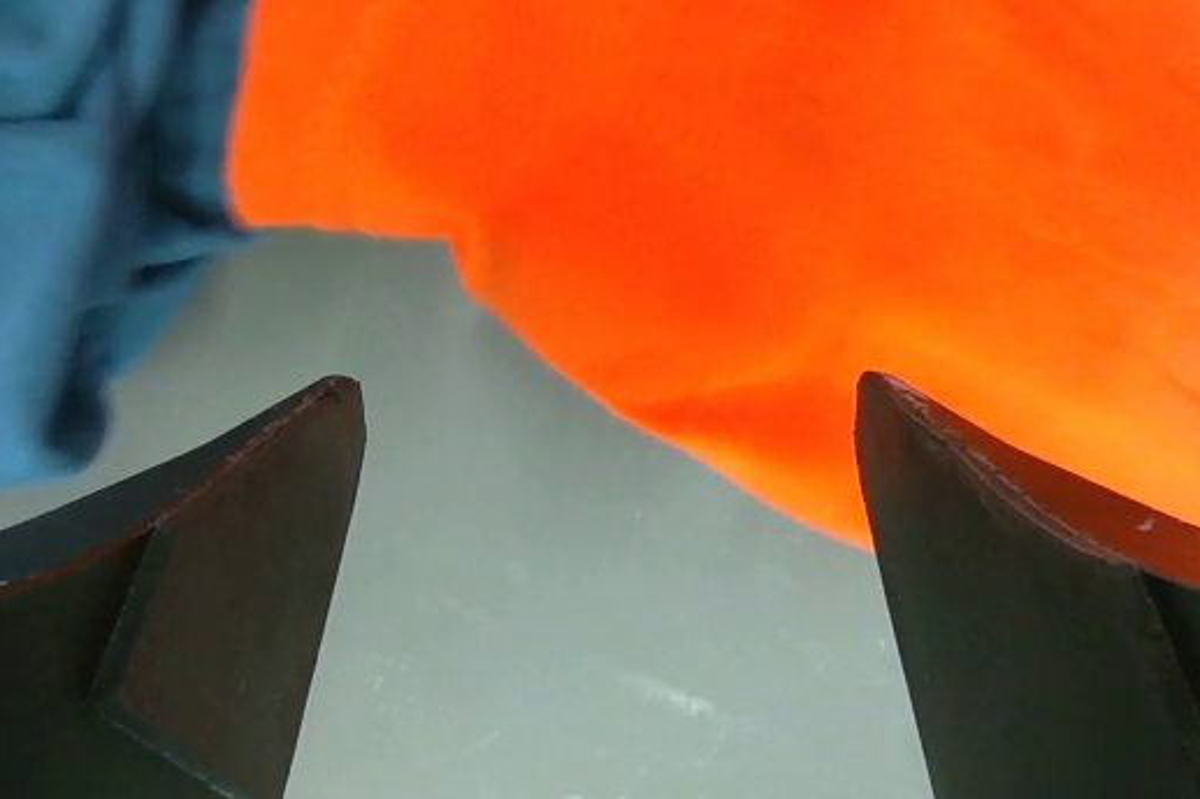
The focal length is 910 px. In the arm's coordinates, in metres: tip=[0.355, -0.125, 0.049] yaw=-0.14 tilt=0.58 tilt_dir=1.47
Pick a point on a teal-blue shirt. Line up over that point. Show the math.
Teal-blue shirt: pixel (5, 70)
Where the gripper would land: (610, 341)
Error right in the image ≈ -0.091 m
Error up in the image ≈ 0.054 m
Image right, in the arm's axes = (cos(yaw), sin(yaw)) = (cos(-0.14), sin(-0.14)) = (0.990, -0.140)
Image up, in the arm's axes = (-sin(yaw), cos(yaw)) = (0.140, 0.990)
Move = error right × image right + error up × image up = -0.091 × (0.990, -0.140) + 0.054 × (0.140, 0.990) = (-0.083, 0.066) m
Target = tip + move = (0.355, -0.125) + (-0.083, 0.066) = (0.272, -0.059) m
Distance to move = √((-0.083)² + 0.066²) = 0.106 m
Lined up before moving (within 0.02 m)? 0.106 ≥ 0.02, so no
